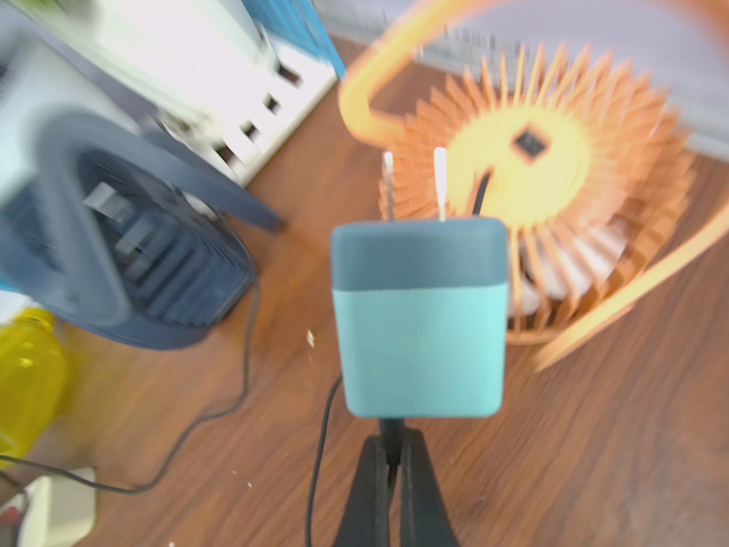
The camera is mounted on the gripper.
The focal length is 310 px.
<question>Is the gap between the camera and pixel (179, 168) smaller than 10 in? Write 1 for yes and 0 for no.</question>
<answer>1</answer>
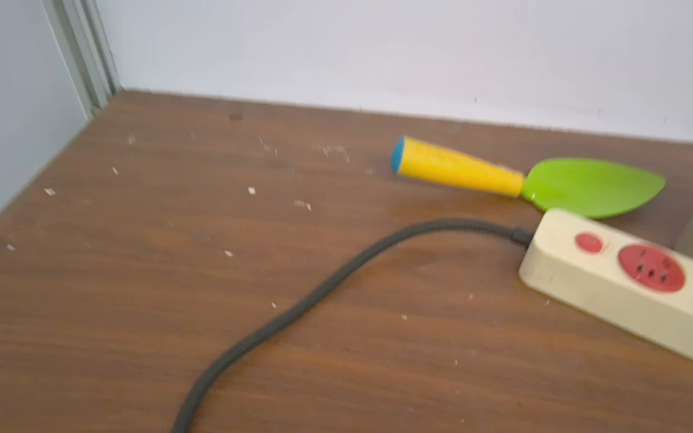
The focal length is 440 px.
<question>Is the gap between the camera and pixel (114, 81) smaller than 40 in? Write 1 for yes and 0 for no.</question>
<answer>1</answer>
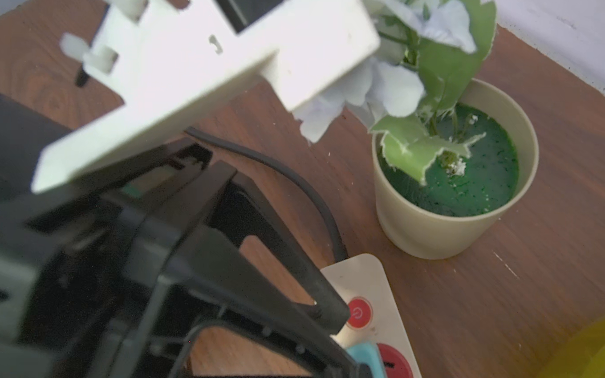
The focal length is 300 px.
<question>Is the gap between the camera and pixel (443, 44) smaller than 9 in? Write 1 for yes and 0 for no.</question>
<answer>1</answer>
